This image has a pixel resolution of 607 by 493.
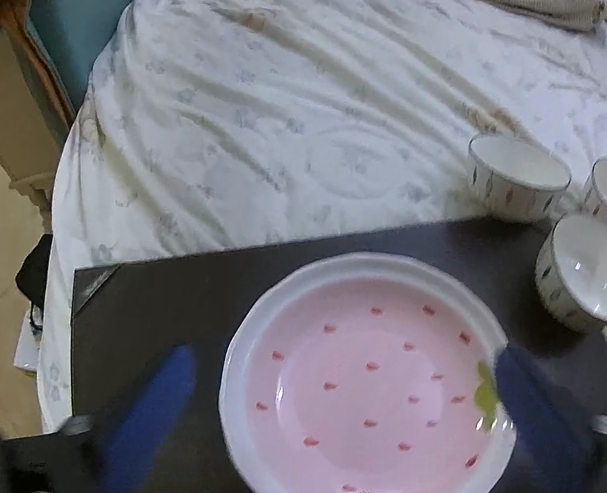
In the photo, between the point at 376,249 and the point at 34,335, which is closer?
the point at 376,249

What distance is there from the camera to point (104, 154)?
1.135ft

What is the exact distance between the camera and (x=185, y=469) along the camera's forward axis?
0.215 metres

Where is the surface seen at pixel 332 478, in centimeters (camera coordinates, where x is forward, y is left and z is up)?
(20.1, -1.4, -14.4)

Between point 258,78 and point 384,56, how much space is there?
181 mm

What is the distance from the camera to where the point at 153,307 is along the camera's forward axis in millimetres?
277

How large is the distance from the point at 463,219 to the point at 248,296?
215mm

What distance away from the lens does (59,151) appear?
43.7 centimetres

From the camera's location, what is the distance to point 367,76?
1.429 ft

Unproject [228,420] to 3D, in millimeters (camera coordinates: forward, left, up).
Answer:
(197, 45, -100)

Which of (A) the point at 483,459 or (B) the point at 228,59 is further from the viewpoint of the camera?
(B) the point at 228,59

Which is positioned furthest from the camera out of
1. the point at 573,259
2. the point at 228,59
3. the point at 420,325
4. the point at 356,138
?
the point at 228,59

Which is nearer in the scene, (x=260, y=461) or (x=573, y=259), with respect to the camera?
(x=260, y=461)

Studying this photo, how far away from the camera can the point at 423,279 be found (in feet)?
0.839

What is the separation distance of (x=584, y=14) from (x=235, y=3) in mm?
811

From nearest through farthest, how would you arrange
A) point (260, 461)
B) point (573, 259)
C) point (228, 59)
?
1. point (260, 461)
2. point (573, 259)
3. point (228, 59)

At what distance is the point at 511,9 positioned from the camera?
0.650 meters

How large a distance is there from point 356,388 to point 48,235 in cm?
57.1

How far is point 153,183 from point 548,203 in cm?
37.3

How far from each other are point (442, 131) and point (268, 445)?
37.1 cm

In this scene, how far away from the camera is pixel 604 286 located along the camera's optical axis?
276mm

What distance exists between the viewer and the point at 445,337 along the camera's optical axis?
0.818 ft

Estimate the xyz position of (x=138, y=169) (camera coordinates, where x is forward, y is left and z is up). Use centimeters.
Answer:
(34.2, 16.5, 7.5)
